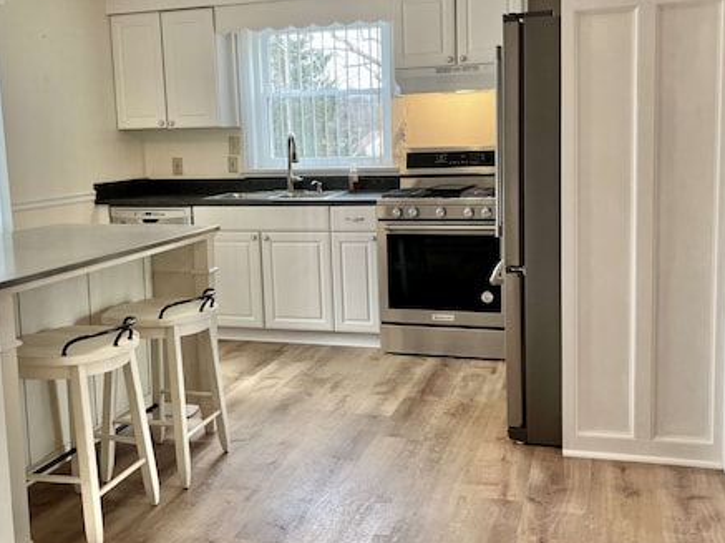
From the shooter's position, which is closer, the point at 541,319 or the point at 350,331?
the point at 541,319

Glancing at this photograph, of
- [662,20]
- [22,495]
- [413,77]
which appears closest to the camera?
[22,495]

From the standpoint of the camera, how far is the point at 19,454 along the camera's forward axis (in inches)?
91.3

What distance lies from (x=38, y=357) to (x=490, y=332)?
2.65 metres

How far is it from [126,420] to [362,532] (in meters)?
1.30

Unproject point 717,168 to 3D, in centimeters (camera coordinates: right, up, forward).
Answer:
(124, 36, 285)

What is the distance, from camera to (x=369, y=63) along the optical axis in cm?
519

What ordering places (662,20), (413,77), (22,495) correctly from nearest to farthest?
(22,495) → (662,20) → (413,77)

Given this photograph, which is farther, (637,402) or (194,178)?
(194,178)

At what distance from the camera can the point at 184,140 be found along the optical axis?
5.58 metres

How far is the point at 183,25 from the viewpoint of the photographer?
515 cm

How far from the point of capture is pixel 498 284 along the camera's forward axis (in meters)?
4.43

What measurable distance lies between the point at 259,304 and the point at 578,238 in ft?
8.00

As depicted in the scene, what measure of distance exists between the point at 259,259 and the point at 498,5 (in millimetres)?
2036

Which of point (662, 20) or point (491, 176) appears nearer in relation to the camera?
point (662, 20)

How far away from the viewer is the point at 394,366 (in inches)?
176

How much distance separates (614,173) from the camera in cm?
294

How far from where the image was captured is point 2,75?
170 inches

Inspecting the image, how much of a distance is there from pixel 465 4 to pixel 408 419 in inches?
95.6

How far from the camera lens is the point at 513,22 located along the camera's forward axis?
3.06m

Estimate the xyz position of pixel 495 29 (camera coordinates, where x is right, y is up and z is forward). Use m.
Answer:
(0.76, 1.38, 4.57)

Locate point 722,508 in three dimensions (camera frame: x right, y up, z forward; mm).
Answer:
(1187, -781, 2731)

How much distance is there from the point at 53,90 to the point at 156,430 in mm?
2362
